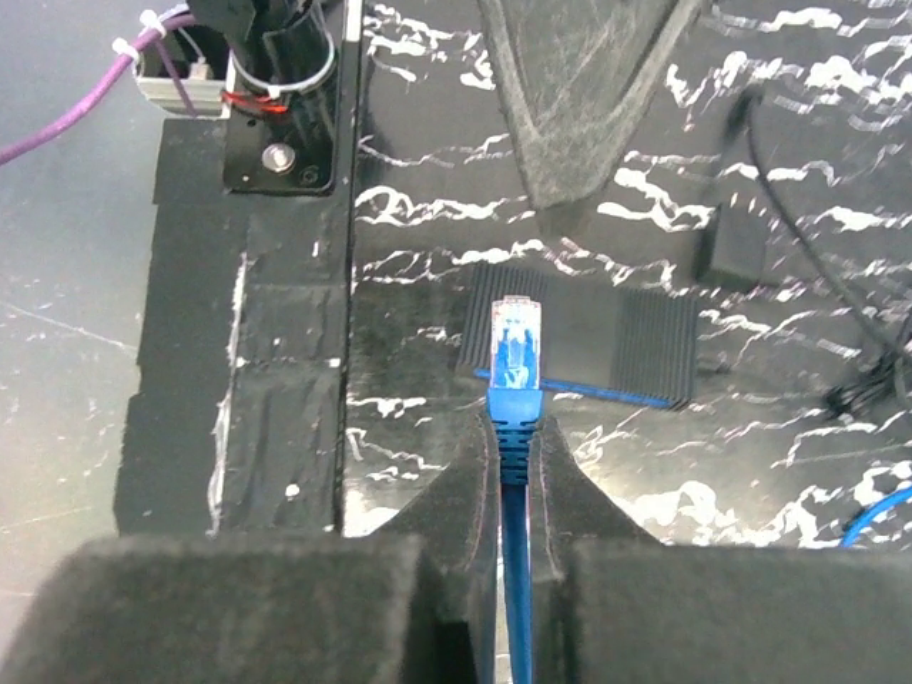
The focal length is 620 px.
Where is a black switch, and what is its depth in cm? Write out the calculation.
Pixel: (604, 349)
Endpoints: (571, 393), (590, 282)
Apparent size = √((590 - 571)² + (393 - 282)²) = 113 px
Actual size ≈ 6.8 cm
Depth = focal length × actual size / apparent size = 620 × 6.8 / 113 = 37.3 cm
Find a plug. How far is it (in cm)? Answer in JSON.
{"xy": [515, 342], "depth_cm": 14.6}
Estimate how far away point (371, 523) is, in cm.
34.8
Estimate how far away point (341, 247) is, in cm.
39.8
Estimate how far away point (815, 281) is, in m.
0.418
